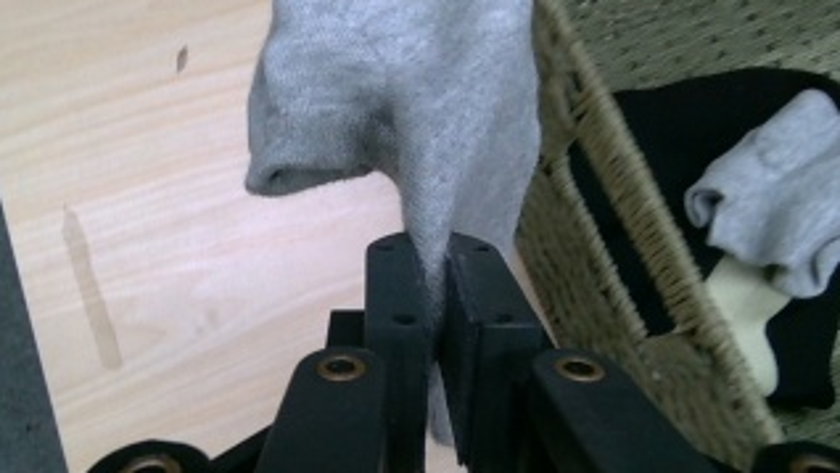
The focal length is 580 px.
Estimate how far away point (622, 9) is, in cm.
31.4
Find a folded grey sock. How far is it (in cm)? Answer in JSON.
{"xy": [799, 186], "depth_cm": 24.7}
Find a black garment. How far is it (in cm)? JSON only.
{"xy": [685, 125], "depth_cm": 30.3}
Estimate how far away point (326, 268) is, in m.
0.294
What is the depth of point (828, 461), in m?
0.061
